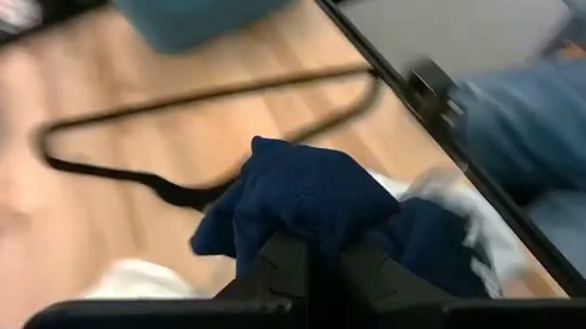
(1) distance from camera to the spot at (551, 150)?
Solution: approximately 52.9 centimeters
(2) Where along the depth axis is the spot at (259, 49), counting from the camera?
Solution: approximately 47.5 centimeters
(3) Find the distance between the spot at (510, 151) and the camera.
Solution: approximately 54.9 centimeters
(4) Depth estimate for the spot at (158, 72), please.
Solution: approximately 47.4 centimeters
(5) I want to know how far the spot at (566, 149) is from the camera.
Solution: approximately 52.1 centimeters
